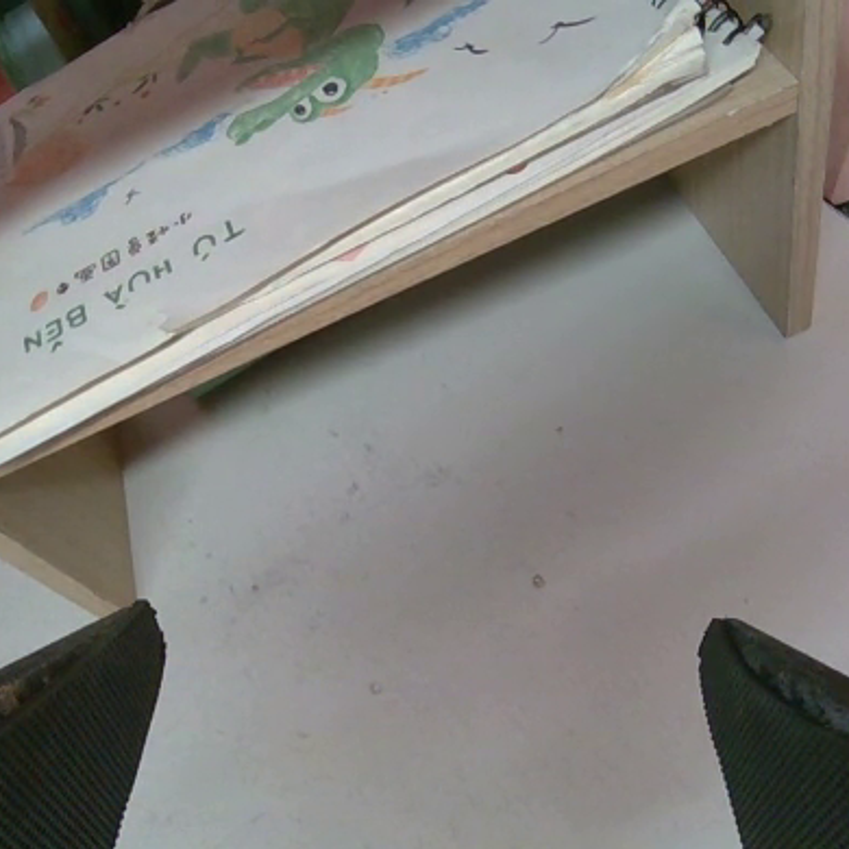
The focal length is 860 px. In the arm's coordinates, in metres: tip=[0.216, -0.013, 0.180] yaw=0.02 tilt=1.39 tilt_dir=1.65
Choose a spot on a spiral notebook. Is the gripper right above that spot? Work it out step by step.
Spiral notebook: pixel (271, 205)
Spot straight below the gripper: (586, 821)
Error right in the image ≈ -0.070 m
Error up in the image ≈ 0.171 m
Image right, in the arm's axes = (cos(yaw), sin(yaw)) = (cos(0.02), sin(0.02)) = (1.000, 0.020)
Image up, in the arm's axes = (-sin(yaw), cos(yaw)) = (-0.020, 1.000)
Move = error right * image right + error up * image up = -0.070 * (1.000, 0.020) + 0.171 * (-0.020, 1.000) = (-0.073, 0.170) m
Target = tip + move = (0.216, -0.013) + (-0.073, 0.170) = (0.143, 0.157) m
Length of the move = sqrt((-0.073)^2 + 0.170^2) = 0.185 m
Lined up (within 0.02 m)? 0.185 >= 0.02, so no
